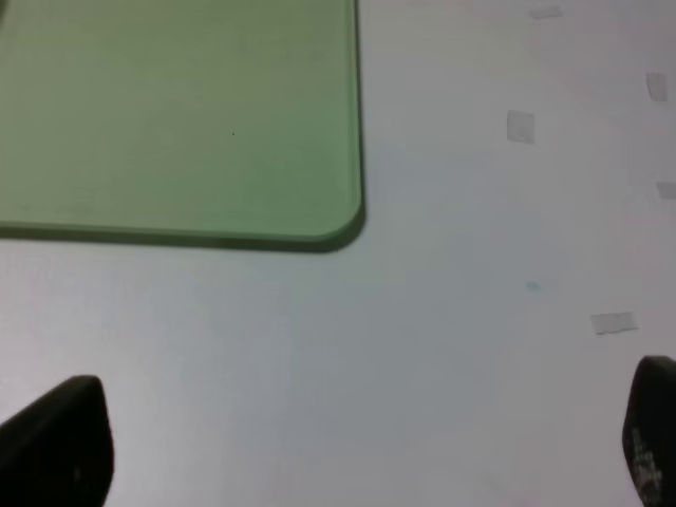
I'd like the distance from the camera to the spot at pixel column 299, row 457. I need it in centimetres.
33.0 centimetres

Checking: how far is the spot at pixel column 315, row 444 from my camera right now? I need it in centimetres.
33.5 centimetres

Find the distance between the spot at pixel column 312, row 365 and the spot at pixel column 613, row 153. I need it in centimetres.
26.6 centimetres

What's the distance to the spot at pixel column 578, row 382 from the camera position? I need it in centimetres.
36.7 centimetres

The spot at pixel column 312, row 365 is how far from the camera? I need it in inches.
14.2 inches

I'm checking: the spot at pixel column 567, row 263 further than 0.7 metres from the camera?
nope

